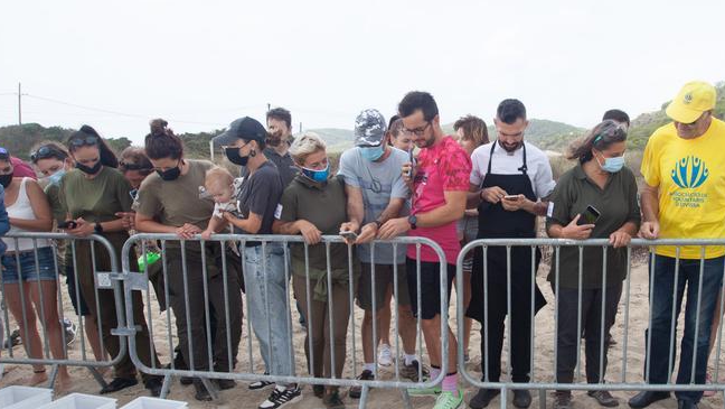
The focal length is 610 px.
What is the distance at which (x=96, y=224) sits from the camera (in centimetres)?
542

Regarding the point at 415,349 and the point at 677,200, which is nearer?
the point at 677,200

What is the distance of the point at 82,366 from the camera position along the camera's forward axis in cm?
567

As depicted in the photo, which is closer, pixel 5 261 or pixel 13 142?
pixel 5 261

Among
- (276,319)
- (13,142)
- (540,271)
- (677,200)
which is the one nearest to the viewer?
(677,200)

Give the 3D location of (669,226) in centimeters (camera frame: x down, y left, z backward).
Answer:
(15, -217, -404)

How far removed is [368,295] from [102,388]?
241 centimetres

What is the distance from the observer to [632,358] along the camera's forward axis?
541cm

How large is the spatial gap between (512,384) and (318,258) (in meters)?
1.74

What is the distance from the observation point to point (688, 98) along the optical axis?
12.5 ft

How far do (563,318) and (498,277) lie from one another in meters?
0.58

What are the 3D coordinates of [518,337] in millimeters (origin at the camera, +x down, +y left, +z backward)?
(999, -1172, -4399)

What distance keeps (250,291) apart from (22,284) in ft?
6.44

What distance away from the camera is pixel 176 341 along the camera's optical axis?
23.0 ft

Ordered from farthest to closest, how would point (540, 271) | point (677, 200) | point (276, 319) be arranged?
point (540, 271), point (276, 319), point (677, 200)

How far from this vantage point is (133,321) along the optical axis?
525 centimetres

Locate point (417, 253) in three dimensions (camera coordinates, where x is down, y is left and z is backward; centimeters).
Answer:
(36, -41, -440)

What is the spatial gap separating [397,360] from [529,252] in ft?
4.19

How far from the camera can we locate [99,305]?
5.49 metres

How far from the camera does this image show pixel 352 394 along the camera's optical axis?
501 cm

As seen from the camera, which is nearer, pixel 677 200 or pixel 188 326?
pixel 677 200

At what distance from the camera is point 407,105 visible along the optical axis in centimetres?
441

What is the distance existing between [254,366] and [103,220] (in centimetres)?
179
